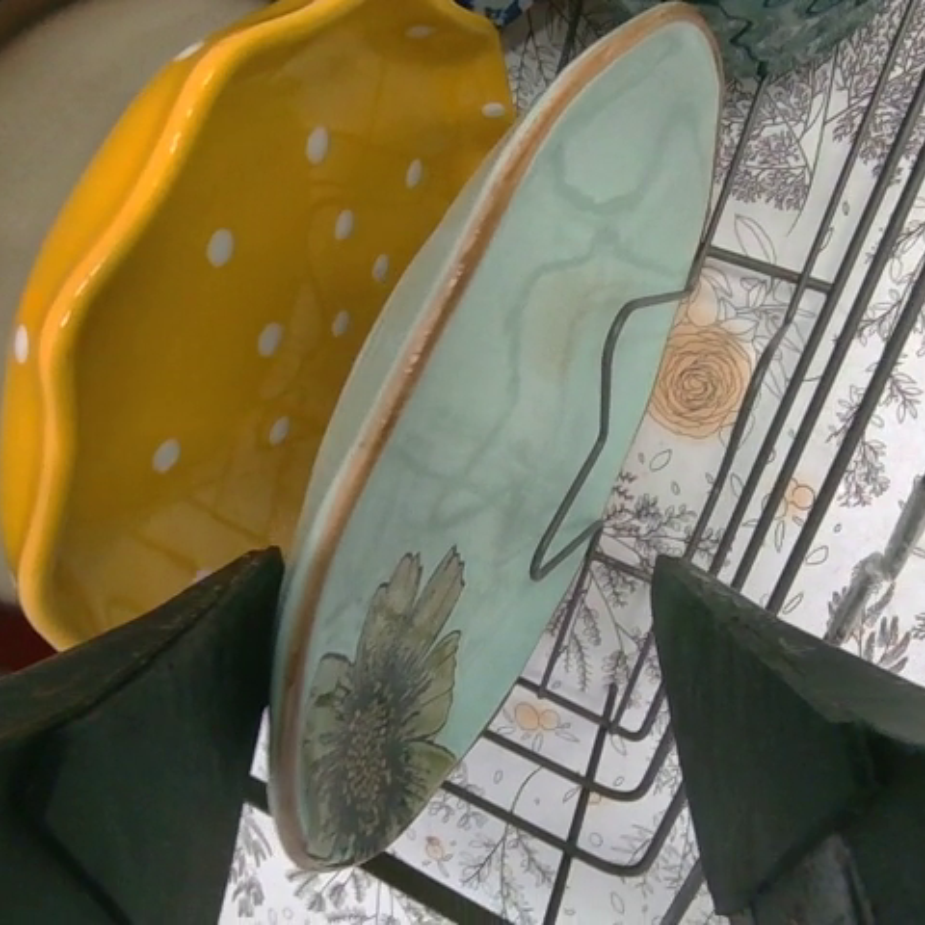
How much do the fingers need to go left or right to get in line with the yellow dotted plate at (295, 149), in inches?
Left by 1.5in.

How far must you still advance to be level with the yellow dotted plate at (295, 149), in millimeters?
87mm.

